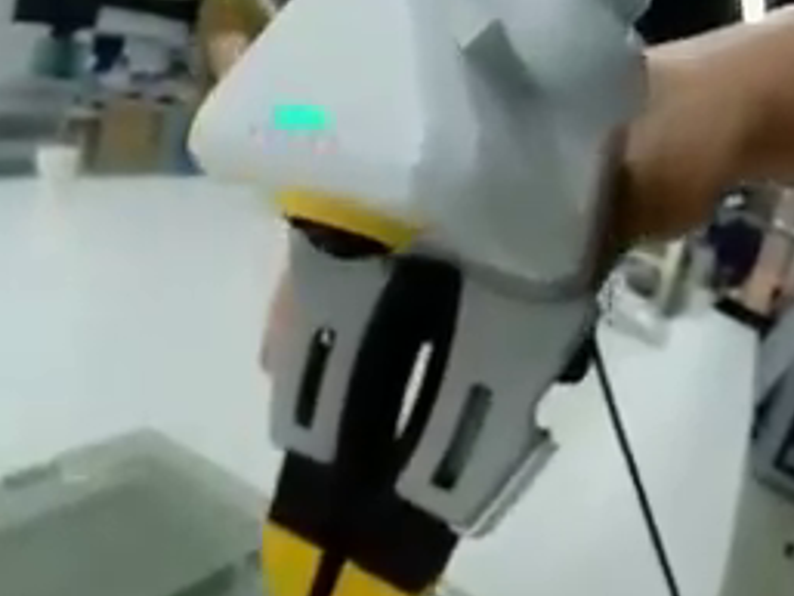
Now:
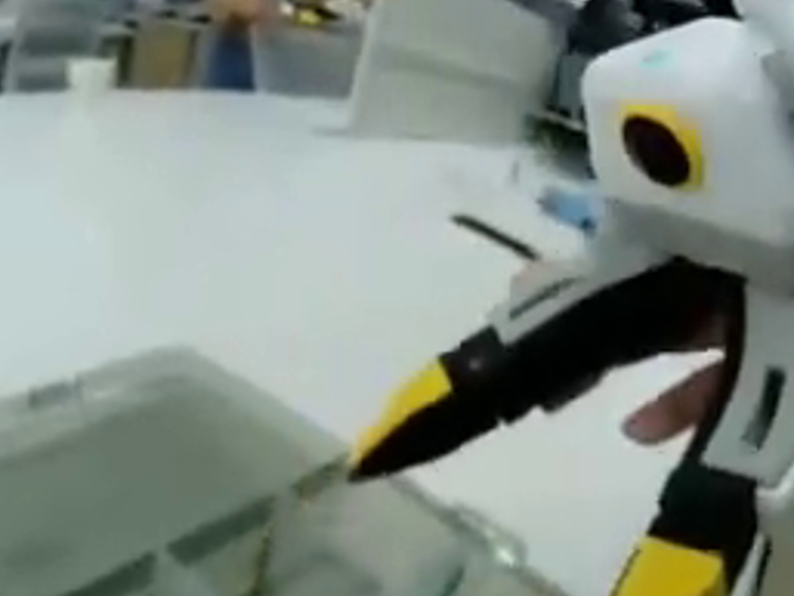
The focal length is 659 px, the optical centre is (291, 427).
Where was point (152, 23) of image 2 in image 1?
[118, 104]
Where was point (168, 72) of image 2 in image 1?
[135, 153]
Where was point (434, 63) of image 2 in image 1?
hidden
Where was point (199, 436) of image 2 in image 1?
[166, 513]
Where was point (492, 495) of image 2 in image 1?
hidden
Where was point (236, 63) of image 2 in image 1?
hidden
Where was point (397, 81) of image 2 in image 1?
hidden
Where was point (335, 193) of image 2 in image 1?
hidden
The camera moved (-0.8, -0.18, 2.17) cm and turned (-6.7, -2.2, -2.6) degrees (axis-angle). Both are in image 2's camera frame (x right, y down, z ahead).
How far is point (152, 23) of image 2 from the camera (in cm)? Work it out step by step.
Same point in image 1: (118, 104)
Lens distortion: too large to triangulate
Estimated depth ≈ 325.8 cm
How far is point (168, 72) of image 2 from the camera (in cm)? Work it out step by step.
Same point in image 1: (135, 153)
Lens distortion: too large to triangulate
Estimated depth ≈ 344.4 cm
